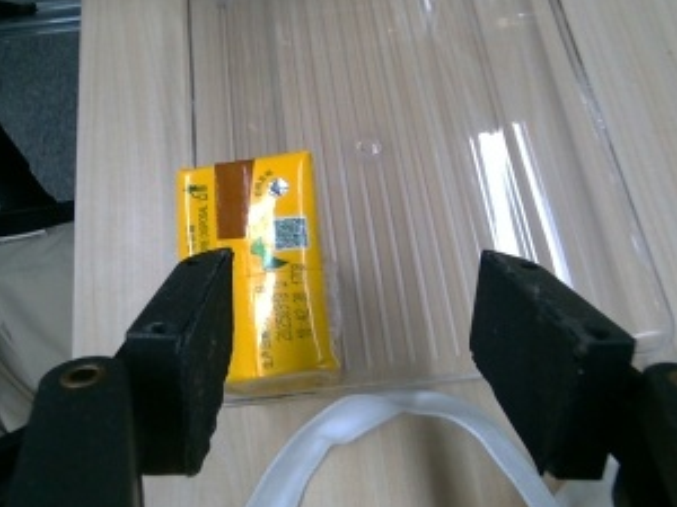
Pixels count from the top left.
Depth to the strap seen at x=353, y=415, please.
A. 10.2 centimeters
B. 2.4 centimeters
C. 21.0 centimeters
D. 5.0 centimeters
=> C. 21.0 centimeters
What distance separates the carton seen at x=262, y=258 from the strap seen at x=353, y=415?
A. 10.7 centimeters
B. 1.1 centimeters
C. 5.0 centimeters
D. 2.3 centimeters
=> A. 10.7 centimeters
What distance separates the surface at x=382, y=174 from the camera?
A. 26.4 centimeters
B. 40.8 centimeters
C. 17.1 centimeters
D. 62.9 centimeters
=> A. 26.4 centimeters
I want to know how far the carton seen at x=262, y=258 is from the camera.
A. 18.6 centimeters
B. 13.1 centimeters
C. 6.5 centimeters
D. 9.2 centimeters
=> B. 13.1 centimeters
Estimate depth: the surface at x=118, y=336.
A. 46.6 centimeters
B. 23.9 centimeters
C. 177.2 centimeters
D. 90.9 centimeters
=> B. 23.9 centimeters
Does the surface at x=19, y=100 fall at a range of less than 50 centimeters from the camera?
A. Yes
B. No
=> B. No
